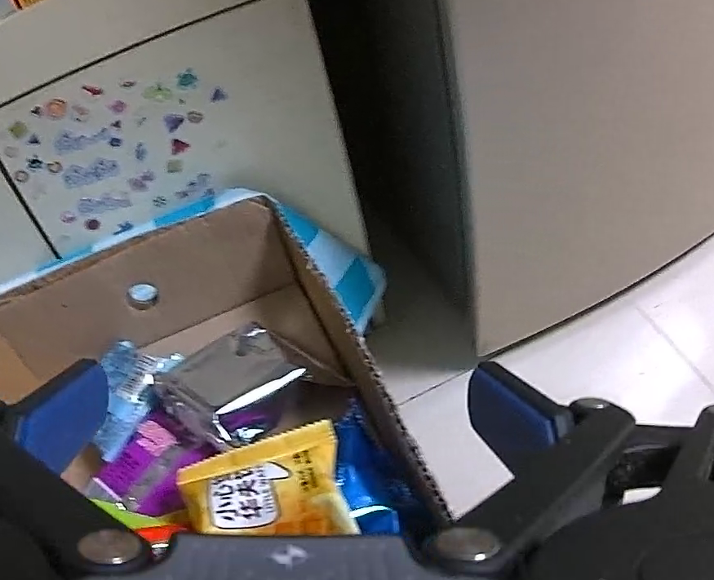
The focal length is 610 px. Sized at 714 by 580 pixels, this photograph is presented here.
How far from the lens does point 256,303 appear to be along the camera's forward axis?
37.7cm

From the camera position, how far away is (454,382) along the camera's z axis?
0.65 meters

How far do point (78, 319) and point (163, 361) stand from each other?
0.07 meters

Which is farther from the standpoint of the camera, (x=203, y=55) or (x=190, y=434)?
(x=203, y=55)

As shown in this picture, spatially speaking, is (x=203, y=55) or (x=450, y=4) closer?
(x=450, y=4)

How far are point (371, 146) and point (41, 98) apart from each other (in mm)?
393

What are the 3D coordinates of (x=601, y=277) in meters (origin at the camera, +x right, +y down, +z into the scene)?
(0.266, -0.008, 0.622)

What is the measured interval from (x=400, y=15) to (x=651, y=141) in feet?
0.86

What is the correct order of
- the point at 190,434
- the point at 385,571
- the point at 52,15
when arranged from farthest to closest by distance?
1. the point at 52,15
2. the point at 190,434
3. the point at 385,571

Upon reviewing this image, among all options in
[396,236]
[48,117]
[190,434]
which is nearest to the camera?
[190,434]

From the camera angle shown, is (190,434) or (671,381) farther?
(671,381)

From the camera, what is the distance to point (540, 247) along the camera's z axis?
1.780 ft

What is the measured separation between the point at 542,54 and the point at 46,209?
396mm

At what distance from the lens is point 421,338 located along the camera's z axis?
26.99 inches

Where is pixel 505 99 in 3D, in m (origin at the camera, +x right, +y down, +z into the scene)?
(0.110, -0.134, 0.415)

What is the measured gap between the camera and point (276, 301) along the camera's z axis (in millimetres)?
374

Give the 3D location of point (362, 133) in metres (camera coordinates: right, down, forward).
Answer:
(0.008, -0.182, 0.694)

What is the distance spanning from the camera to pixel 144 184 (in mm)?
454

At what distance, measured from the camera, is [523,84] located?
0.41 meters

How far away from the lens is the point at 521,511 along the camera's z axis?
68 millimetres

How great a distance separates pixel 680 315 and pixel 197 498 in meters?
0.62

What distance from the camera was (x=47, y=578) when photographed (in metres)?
0.05

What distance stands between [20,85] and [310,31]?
0.719ft
